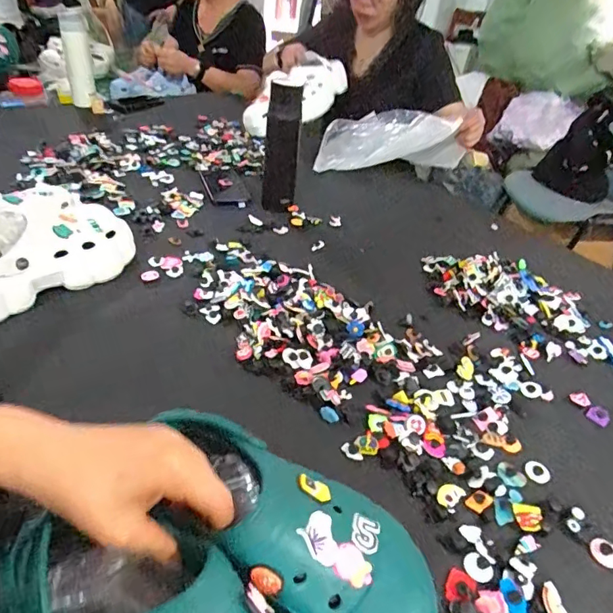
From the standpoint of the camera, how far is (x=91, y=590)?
0.306 meters

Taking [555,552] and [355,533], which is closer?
[355,533]

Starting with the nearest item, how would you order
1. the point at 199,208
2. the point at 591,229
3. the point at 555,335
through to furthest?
the point at 555,335 → the point at 199,208 → the point at 591,229

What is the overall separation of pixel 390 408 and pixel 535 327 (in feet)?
1.036

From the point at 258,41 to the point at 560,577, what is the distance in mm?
2114

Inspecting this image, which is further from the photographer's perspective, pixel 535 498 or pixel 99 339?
pixel 99 339

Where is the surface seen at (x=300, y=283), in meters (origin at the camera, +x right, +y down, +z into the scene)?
(-0.010, -0.035, 0.738)

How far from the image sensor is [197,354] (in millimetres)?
618

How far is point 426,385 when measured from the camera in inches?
24.03

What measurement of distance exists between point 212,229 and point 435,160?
55.2cm

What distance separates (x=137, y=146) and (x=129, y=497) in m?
1.063

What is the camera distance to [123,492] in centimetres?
28.4

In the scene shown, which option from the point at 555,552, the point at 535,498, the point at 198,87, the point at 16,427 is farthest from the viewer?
the point at 198,87

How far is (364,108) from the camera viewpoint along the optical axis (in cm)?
155.2

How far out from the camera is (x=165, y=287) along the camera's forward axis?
0.720 meters

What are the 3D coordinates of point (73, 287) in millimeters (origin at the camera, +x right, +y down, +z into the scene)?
(-325, -26, 678)

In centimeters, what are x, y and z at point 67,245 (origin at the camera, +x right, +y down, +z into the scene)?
(-32.6, -8.4, 66.1)

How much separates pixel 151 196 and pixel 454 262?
58.9 centimetres

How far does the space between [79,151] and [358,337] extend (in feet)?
2.650

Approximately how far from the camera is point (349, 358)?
626 millimetres

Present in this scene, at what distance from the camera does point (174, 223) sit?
0.889 m

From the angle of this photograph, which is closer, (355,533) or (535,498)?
(355,533)

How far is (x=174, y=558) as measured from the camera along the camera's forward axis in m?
0.318
